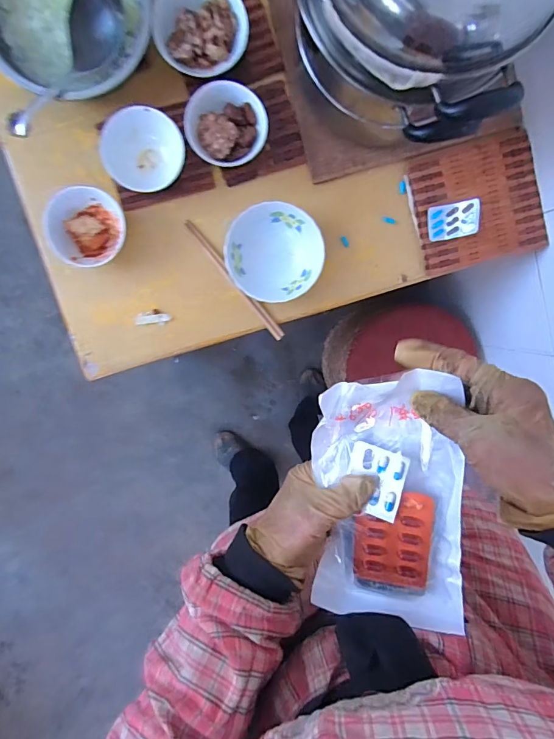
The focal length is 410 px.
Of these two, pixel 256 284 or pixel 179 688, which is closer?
pixel 179 688

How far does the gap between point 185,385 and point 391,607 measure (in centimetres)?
87.0

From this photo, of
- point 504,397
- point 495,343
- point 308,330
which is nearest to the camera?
point 504,397

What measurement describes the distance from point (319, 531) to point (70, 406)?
3.329ft

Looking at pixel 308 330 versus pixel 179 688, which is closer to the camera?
pixel 179 688

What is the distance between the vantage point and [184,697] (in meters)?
0.28

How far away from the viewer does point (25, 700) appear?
1217 millimetres

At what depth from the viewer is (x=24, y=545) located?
1135 millimetres

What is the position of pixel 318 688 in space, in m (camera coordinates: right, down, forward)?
(0.031, 0.237, 0.302)

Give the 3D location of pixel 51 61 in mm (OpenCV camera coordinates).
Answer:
(-306, -418, 551)

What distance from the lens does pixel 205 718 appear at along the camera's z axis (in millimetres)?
272

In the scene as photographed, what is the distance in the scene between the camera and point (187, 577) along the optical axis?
0.32 m

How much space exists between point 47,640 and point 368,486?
4.495 ft

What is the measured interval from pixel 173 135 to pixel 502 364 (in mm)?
752

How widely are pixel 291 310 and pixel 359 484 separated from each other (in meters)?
0.42

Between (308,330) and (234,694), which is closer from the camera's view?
(234,694)

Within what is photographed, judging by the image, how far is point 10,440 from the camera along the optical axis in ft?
3.60

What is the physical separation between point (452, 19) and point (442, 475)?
0.47 meters

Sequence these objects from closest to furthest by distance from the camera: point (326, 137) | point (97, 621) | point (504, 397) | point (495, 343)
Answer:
point (504, 397)
point (326, 137)
point (495, 343)
point (97, 621)

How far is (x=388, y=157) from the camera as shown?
636 mm

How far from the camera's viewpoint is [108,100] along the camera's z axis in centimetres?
59.4

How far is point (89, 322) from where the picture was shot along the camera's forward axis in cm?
65.1

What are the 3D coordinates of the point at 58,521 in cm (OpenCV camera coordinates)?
(-61.7, 42.8, 114.5)
